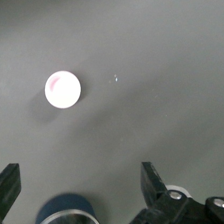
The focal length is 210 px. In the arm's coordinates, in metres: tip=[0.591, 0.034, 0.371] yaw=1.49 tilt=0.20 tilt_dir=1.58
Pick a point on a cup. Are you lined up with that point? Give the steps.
Cup: at (62, 89)
Spot straight below the gripper: (61, 113)
Gap right in the image ≈ 0.003 m
Gap up in the image ≈ 0.060 m
Image right, in the arm's axes = (cos(yaw), sin(yaw)) = (cos(1.49), sin(1.49)) = (0.081, 0.997)
Image up, in the arm's axes = (-sin(yaw), cos(yaw)) = (-0.997, 0.081)
Move = gap right · image right + gap up · image up = 0.003 · (0.081, 0.997) + 0.060 · (-0.997, 0.081) = (-0.060, 0.008) m
New position = tip + move = (0.591, 0.034) + (-0.060, 0.008) = (0.531, 0.042) m
Distance to move = √((-0.060)² + 0.008²) = 0.061 m
Lined up (within 0.02 m)? 0.061 ≥ 0.02, so no
